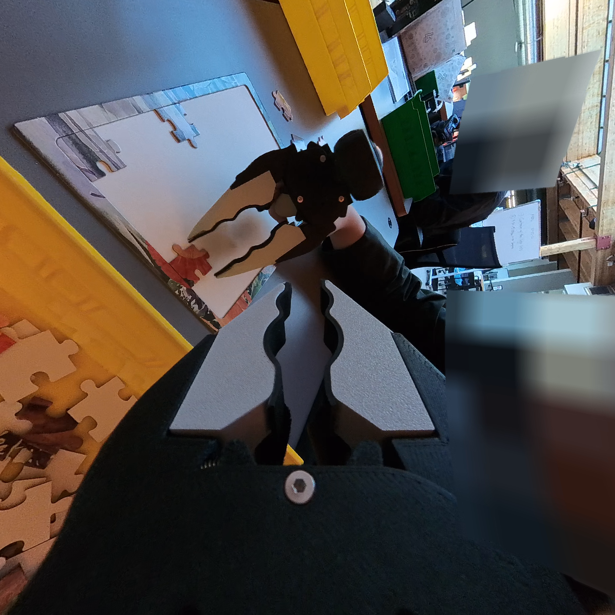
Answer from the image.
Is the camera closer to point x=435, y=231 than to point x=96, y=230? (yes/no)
No.
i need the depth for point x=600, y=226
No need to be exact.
Maybe 4.99 m.
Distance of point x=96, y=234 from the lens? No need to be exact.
Approximately 0.20 m.
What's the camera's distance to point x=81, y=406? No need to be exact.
That's 0.18 m.
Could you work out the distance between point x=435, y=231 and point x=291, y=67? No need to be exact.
About 1.00 m, straight-line.
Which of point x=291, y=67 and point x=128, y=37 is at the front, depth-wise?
It looks like point x=128, y=37 is nearer.
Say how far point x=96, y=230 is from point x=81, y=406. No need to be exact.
About 0.13 m, straight-line.
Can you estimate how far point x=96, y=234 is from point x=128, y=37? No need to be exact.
Roughly 0.19 m in a straight line.
